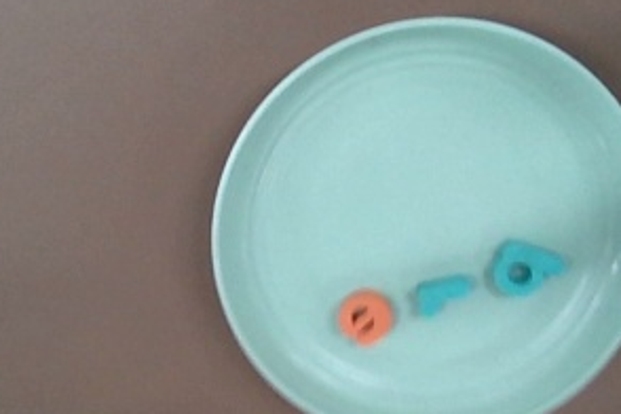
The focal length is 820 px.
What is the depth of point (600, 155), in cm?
36.0
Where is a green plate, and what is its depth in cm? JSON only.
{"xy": [436, 142], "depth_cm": 36.8}
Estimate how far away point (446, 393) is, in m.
0.407
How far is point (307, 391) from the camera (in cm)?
39.9
